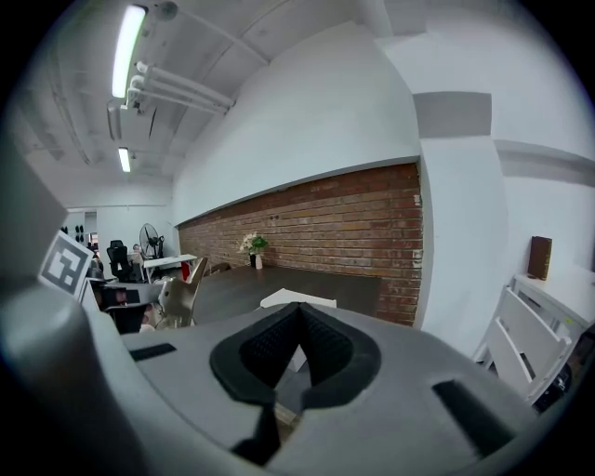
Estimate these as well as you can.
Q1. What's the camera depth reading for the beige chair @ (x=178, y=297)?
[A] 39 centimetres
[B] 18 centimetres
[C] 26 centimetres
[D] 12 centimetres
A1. B

